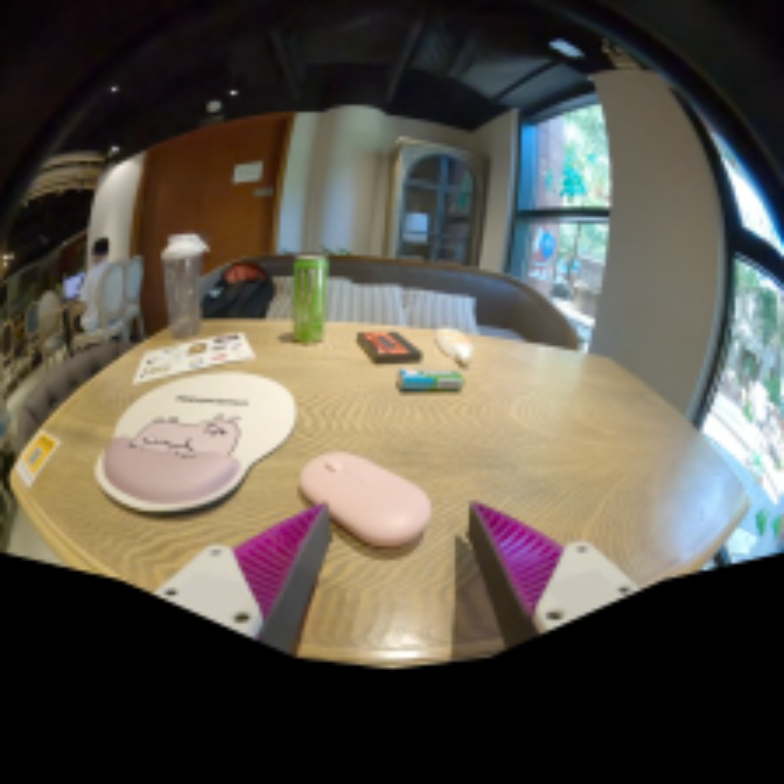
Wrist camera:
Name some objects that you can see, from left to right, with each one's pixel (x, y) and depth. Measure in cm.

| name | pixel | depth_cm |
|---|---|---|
| small white object | [180, 246] | 43.1 |
| clear plastic bottle | [183, 253] | 43.7 |
| cat mouse pad | [187, 442] | 24.4 |
| small white object | [211, 586] | 6.9 |
| small white object | [243, 173] | 217.6 |
| black backpack | [246, 299] | 125.4 |
| green beverage can | [309, 271] | 45.7 |
| pink computer mouse | [365, 498] | 19.6 |
| blue green battery | [411, 379] | 38.2 |
| small white object | [414, 229] | 233.5 |
| glass door cabinet | [435, 208] | 229.0 |
| small white object | [453, 341] | 53.9 |
| small white object | [582, 582] | 6.7 |

